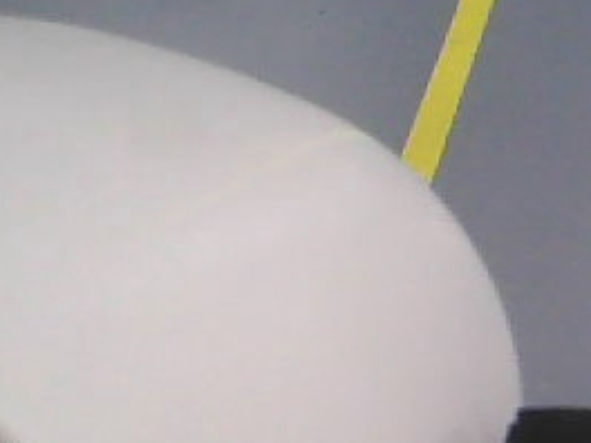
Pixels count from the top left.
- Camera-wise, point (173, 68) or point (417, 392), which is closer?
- Point (417, 392).
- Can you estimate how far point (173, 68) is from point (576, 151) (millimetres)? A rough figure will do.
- About 1389 millimeters.
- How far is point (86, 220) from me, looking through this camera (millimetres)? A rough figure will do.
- About 96 millimeters.
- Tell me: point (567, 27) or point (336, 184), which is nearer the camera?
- Point (336, 184).
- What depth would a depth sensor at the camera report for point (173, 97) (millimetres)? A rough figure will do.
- About 128 millimeters.
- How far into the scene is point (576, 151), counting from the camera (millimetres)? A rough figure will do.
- About 1466 millimeters.
